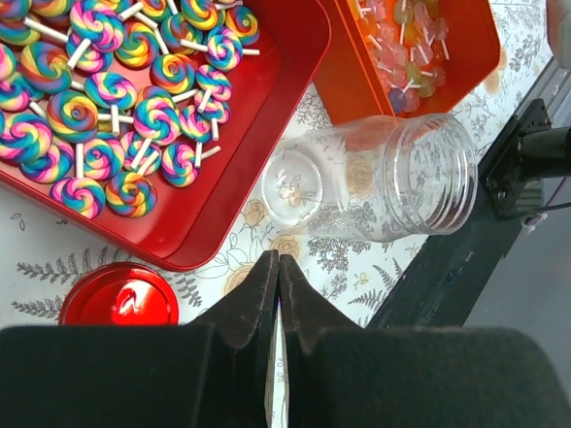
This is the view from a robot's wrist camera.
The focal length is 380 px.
Can you tell how far the spot at x=467, y=293 is from the camera, in inches? A rough figure will do. Number only.

17

How do the spot at x=218, y=6 and the spot at x=7, y=114 compare, which is closer to the camera?

spot at x=7, y=114

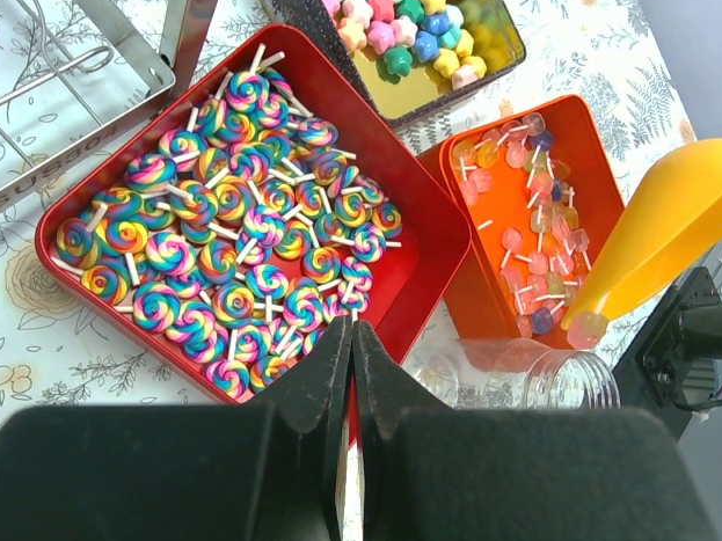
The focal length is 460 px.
Can you tell how far the spot at x=659, y=88 is from the camera, in inches? A rough figure will do. Number only.

23

How do the spot at x=269, y=345 and the spot at x=30, y=439 compare, which is closer to the camera?

spot at x=30, y=439

